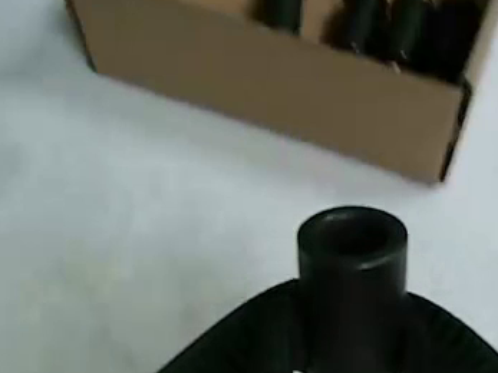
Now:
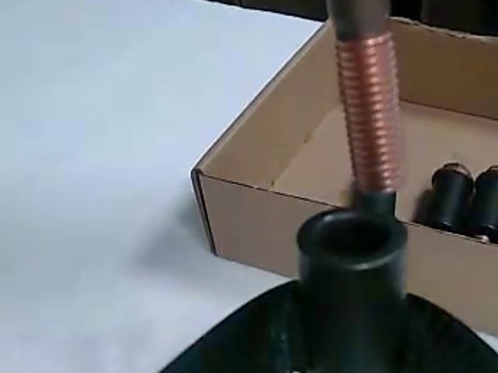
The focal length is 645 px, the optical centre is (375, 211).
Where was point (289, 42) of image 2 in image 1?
out of view
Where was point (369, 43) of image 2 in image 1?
out of view
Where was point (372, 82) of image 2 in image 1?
moved
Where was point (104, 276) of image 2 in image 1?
out of view
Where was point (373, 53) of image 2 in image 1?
out of view
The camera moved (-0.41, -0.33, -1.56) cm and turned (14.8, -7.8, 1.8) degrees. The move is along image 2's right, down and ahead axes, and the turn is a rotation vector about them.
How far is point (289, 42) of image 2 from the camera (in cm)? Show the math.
Same point in image 1: out of view, so can't triangulate
Depth ~ 45.5 cm
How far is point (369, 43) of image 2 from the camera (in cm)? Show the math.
Same point in image 1: out of view, so can't triangulate
Depth ~ 10.3 cm
